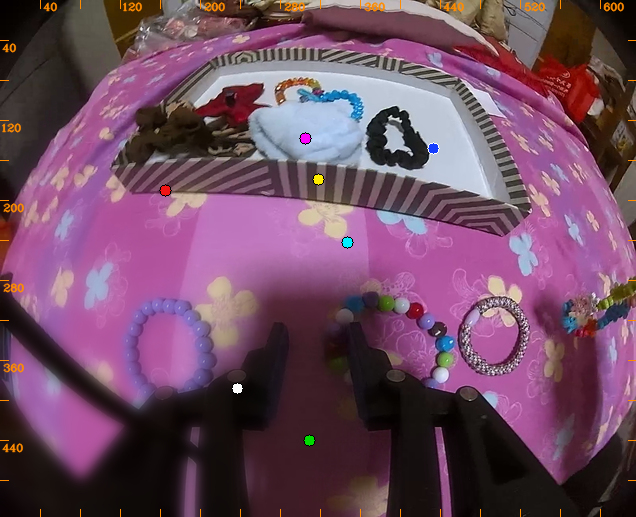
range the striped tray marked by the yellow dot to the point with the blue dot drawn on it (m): 0.130
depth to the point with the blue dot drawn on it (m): 0.188
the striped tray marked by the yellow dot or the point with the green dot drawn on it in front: point with the green dot drawn on it
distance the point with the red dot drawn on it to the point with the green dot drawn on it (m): 0.202
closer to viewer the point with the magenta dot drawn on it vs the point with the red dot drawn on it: point with the magenta dot drawn on it
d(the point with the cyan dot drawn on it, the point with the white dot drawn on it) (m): 0.107
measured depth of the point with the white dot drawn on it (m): 0.070
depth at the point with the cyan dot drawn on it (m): 0.150
